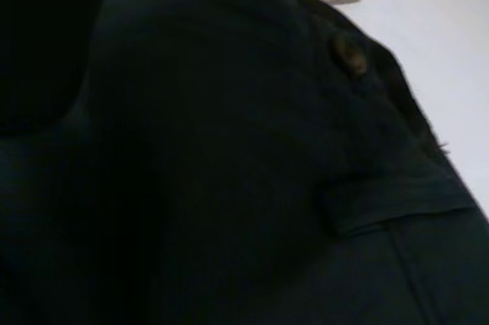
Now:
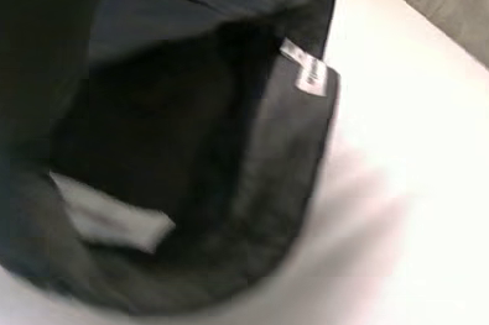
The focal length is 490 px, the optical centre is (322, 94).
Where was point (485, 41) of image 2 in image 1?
out of view
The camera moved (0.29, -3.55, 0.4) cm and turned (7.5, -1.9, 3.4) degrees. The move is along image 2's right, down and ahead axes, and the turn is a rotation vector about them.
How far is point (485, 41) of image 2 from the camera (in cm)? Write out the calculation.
Match in image 1: out of view, so can't triangulate
Depth by eye ≈ 66.9 cm
